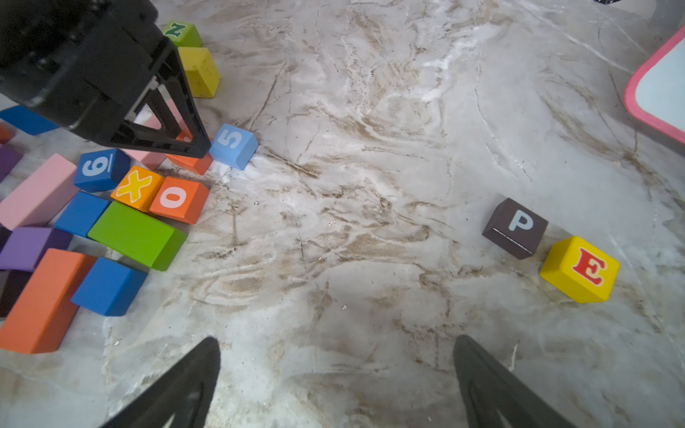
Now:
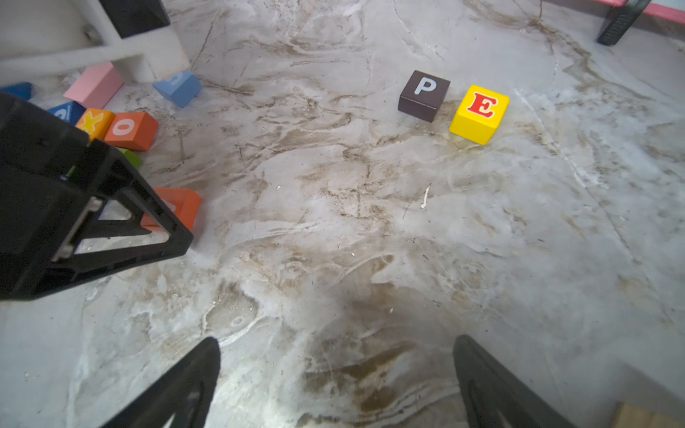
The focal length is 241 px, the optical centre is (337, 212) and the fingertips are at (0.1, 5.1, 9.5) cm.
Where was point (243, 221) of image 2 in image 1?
[301, 345]
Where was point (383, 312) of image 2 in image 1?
out of view
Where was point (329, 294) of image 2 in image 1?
out of view
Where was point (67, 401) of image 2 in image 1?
out of view
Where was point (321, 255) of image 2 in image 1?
[393, 412]
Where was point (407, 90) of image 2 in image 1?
[499, 220]
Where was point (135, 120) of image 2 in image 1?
[187, 191]
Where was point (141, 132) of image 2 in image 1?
[192, 207]
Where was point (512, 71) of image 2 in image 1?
[607, 213]
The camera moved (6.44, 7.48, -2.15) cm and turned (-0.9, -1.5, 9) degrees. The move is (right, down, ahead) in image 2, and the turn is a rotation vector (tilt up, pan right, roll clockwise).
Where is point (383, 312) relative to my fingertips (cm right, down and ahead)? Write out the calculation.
Same point in image 1: out of view, so can't triangulate
Estimated depth ≈ 14.9 cm
Right of the camera ≈ 2.8 cm
Down from the camera ≈ 5.8 cm
From the fingertips = (right, down, depth) - fingertips = (2.8, 5.8, 14.9) - (0.1, 5.1, 9.5) = (2.7, 0.7, 5.4) cm
Between the fingers? no
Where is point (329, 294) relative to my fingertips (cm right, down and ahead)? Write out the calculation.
Same point in image 1: out of view, so can't triangulate
Estimated depth ≈ 15.6 cm
Right of the camera ≈ -0.5 cm
Down from the camera ≈ 4.9 cm
From the fingertips = (right, down, depth) - fingertips = (-0.5, 4.9, 15.6) - (0.1, 5.1, 9.5) = (-0.6, -0.2, 6.1) cm
Between the fingers? no
